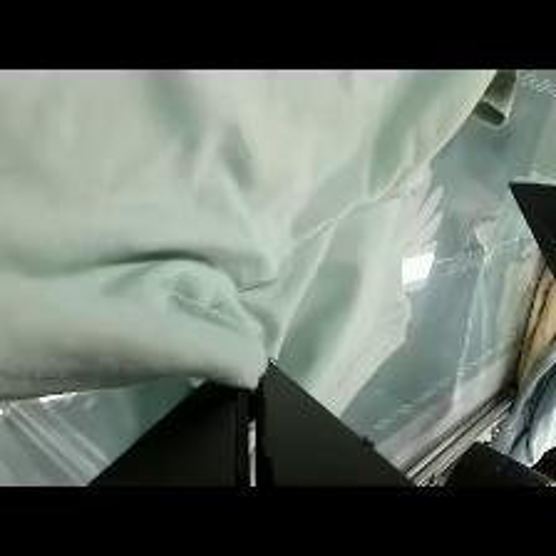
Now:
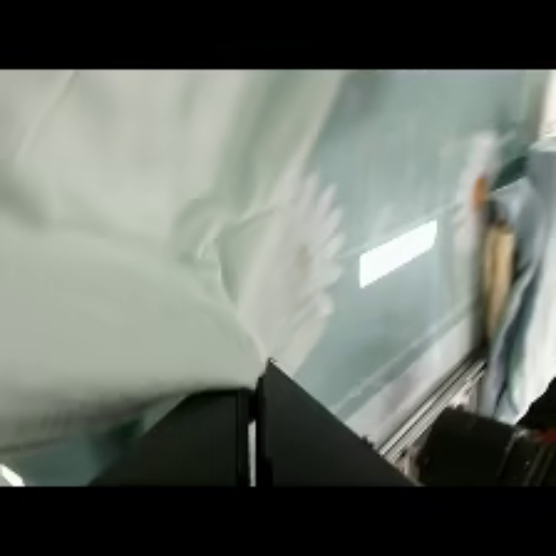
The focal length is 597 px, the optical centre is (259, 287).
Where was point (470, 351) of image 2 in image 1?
[501, 390]
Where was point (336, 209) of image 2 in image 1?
[439, 215]
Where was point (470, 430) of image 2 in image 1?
[497, 472]
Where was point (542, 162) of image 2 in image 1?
out of view
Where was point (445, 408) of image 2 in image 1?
[472, 444]
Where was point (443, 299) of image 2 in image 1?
[494, 331]
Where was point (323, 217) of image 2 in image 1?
[427, 220]
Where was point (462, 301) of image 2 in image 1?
[508, 338]
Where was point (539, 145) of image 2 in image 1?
out of view
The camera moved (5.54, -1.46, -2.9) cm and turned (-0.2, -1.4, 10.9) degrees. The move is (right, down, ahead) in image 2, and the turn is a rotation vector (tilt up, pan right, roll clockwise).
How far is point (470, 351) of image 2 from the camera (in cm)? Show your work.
In image 1: (501, 390)
Lens distortion: small
With the camera's turn undone = (501, 390) rotated by (0.2, 1.4, -10.9) degrees = (533, 339)
Shift in x = 533 - 470 = 63 px
Pixels from centre = 533 - 259 = 274 px
Depth = (focal length · move right - pixels from centre · move ahead) / shift = (597 · 5.54 - 274 · (-2.9)) / 63 = (3307.38 - (-794.6)) / 63 = 4101.98 / 63 = 65.1 cm
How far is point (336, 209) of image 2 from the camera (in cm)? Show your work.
In image 1: (439, 215)
Lens distortion: small
With the camera's turn undone = (439, 215) rotated by (0.2, 1.4, -10.9) degrees = (438, 178)
Shift in x = 438 - 336 = 102 px
Pixels from centre = 438 - 259 = 179 px
Depth = (focal length · move right - pixels from centre · move ahead) / shift = (597 · 5.54 - 179 · (-2.9)) / 102 = (3307.38 - (-519.1)) / 102 = 3826.48 / 102 = 37.5 cm
